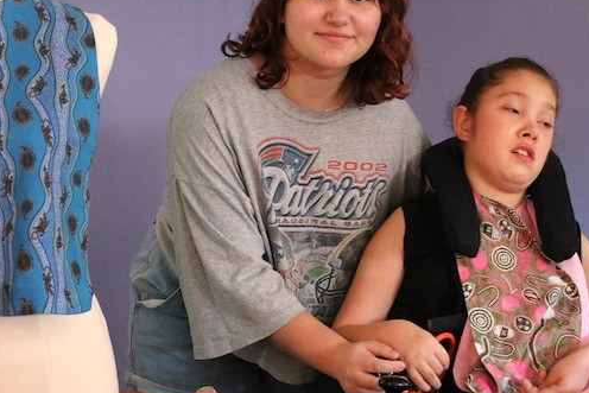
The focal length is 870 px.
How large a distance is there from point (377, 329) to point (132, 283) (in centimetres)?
51

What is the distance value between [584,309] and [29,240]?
1.03 metres

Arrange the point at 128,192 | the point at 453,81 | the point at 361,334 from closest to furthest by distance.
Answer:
the point at 361,334 < the point at 128,192 < the point at 453,81

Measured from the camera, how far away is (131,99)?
218 cm

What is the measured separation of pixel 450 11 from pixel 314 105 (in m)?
1.38

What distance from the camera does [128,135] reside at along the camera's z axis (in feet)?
7.13

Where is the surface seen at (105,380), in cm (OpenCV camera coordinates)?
(-25, 24, 114)

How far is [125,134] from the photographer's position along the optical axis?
7.10 ft

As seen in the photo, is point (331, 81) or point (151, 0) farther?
point (151, 0)

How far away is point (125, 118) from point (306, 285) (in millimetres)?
835

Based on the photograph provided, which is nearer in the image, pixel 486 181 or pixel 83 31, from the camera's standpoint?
pixel 83 31

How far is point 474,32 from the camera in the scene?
2.79 m

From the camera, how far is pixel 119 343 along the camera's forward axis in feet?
7.29

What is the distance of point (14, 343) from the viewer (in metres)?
1.06

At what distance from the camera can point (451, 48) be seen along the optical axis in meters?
2.84

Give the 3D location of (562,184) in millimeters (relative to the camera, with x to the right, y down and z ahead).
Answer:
(512, -23, 1660)

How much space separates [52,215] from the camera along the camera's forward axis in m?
1.06

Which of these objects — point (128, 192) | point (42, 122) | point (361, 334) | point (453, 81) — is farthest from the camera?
point (453, 81)

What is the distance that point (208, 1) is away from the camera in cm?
240

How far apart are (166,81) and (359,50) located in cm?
88

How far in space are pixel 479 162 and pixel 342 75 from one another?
31 centimetres

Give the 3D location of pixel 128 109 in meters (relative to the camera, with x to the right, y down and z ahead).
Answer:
(-0.41, -0.22, 2.17)
